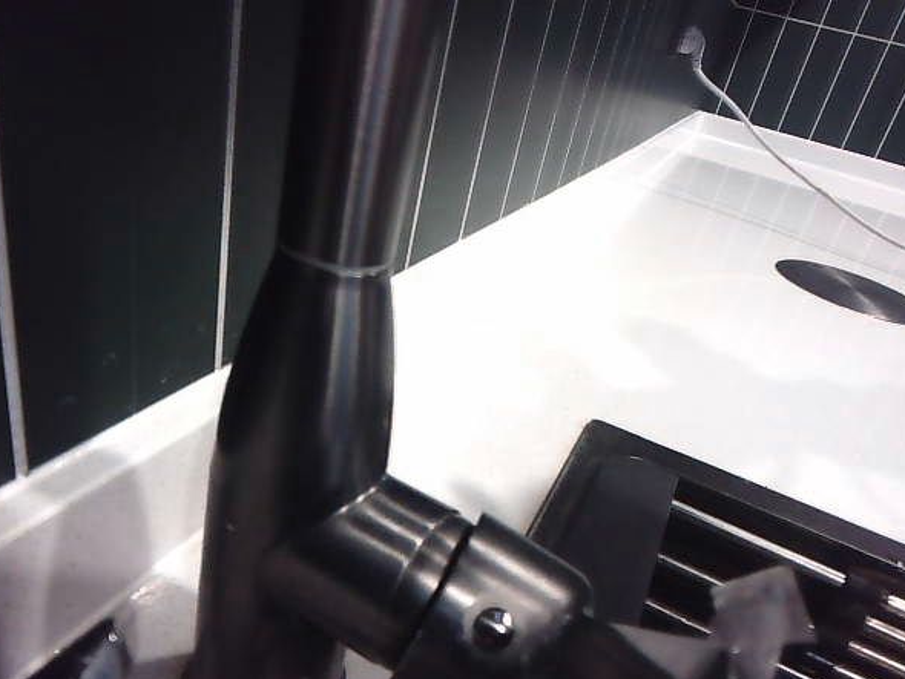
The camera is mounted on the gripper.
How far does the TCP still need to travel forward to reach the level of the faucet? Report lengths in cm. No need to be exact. roughly 5 cm
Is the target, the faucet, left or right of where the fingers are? left
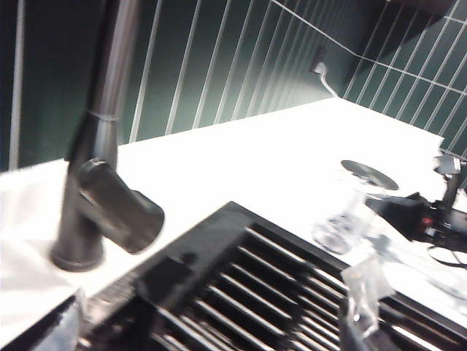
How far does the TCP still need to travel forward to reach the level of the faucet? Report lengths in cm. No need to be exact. roughly 11 cm
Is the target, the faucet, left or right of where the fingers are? left
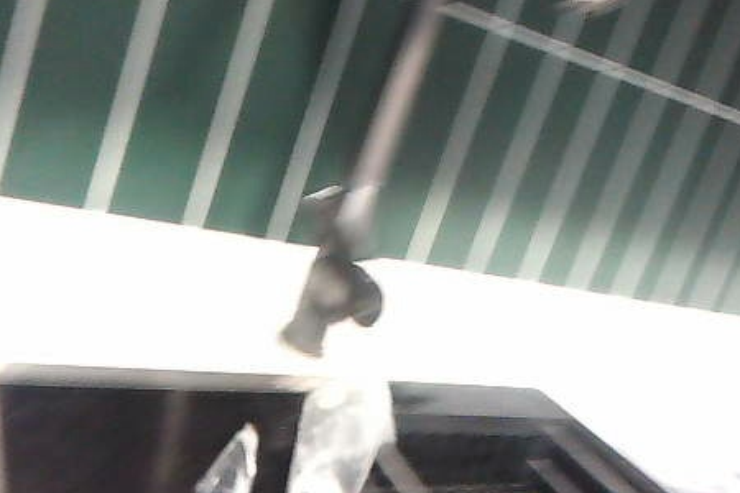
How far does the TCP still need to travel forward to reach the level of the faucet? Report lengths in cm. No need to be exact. roughly 35 cm
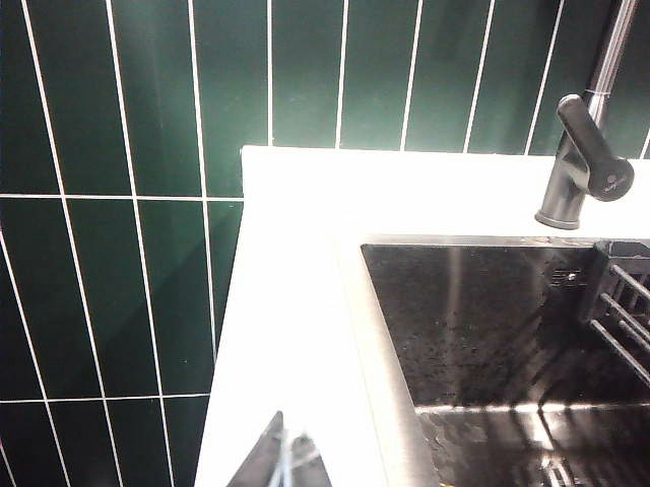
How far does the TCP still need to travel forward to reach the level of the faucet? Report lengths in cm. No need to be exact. roughly 36 cm
